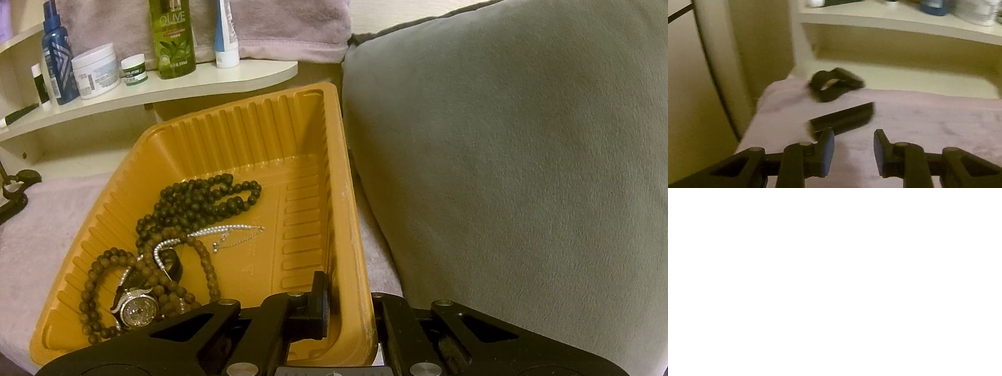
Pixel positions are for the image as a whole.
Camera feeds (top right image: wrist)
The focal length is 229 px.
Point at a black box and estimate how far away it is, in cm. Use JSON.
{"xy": [842, 118], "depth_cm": 22.9}
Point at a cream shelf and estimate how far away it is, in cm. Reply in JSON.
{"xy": [921, 22], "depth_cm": 24.9}
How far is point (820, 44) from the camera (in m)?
0.370
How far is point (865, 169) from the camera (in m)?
0.197
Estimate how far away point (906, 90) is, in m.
0.305
